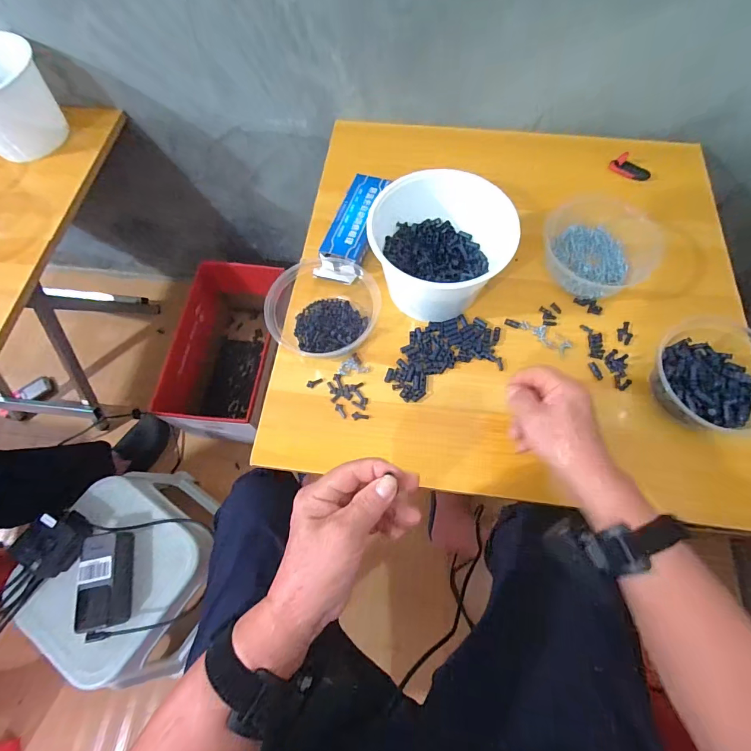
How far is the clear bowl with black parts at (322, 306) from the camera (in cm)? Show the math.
Opposite edges: (263, 306), (381, 306)
Actual size parallel to the image plane ≈ 15.3 cm
Size in the image = 381 - 263 = 118 px
Focal length ≈ 400 px
Depth = focal length * actual size / size in the image = 400 * 15.3 / 118 = 51.9 cm
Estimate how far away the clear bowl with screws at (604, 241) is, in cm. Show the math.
Opposite edges: (544, 248), (664, 248)
Actual size parallel to the image plane ≈ 15.9 cm
Size in the image = 664 - 544 = 120 px
Depth = focal length * actual size / size in the image = 400 * 15.9 / 120 = 53.0 cm
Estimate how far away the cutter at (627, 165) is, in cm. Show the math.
Opposite edges: (614, 158), (644, 182)
Actual size parallel to the image plane ≈ 5.7 cm
Size in the image = sqrt((644 - 614)^2 + (182 - 158)^2) = 38 px
Depth = focal length * actual size / size in the image = 400 * 5.7 / 38 = 60.0 cm
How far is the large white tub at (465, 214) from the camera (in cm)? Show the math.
Opposite edges: (367, 236), (521, 236)
Actual size parallel to the image plane ≈ 19.2 cm
Size in the image = 521 - 367 = 154 px
Depth = focal length * actual size / size in the image = 400 * 19.2 / 154 = 49.9 cm
